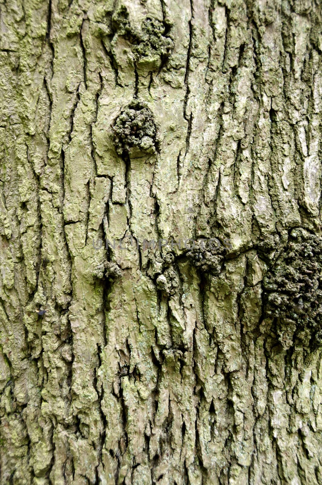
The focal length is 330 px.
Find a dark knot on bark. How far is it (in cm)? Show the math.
Pixel: (134, 129)
Endpoints: (128, 154), (138, 101)
Span in pixels = √((138 − 128)² + (154 − 101)²) = 54 px
Actual span ≈ 5.2 cm
Depth = focal length × actual span / span in pixels = 330 × 5.2 / 54 = 31.8 cm
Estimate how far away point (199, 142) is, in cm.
32.4
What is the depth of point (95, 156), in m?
0.317
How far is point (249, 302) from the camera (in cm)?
32.1
